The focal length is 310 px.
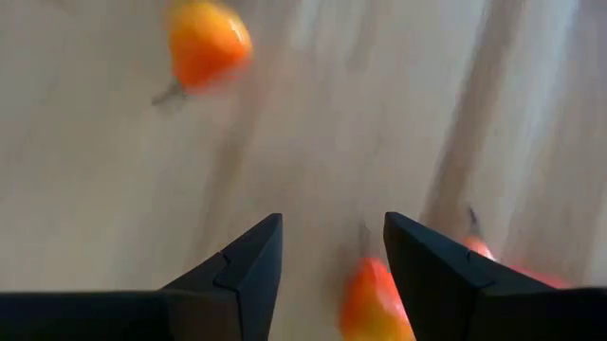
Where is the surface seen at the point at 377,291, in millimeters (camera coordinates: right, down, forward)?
(28, 49, 125)

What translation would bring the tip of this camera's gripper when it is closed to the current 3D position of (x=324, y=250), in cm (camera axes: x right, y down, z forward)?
(-0.4, 1.8, 3.0)

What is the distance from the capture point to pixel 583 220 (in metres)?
0.15

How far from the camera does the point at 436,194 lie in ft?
0.48

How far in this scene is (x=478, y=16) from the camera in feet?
0.51

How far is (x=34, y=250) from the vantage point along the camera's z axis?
0.424 feet

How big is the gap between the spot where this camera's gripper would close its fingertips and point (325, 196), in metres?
0.03

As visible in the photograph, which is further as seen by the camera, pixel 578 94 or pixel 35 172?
pixel 578 94

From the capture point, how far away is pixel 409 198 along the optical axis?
5.67 inches

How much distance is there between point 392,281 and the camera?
5.10 inches

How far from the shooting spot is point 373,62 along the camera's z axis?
5.82 inches

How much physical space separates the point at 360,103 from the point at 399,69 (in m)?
0.03

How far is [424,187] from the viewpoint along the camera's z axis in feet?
0.48

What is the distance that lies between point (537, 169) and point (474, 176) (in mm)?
33

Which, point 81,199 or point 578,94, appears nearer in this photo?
point 81,199

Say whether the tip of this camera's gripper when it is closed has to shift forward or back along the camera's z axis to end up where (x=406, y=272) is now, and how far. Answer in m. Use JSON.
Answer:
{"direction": "back", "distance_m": 0.022}

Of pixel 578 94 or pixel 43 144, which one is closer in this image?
pixel 43 144

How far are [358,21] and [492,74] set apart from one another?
7.2 cm

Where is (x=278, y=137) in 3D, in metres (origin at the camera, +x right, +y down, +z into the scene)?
(-0.014, -0.015, 0.141)

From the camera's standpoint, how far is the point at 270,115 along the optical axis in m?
0.14

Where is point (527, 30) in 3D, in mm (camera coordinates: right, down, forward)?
(112, -72, 156)

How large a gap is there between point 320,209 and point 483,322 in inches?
3.52

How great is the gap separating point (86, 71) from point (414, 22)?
0.16 m

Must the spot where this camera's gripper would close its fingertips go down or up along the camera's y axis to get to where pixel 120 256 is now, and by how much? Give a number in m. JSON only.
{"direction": "down", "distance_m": 0.019}

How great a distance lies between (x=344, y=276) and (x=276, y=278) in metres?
0.06
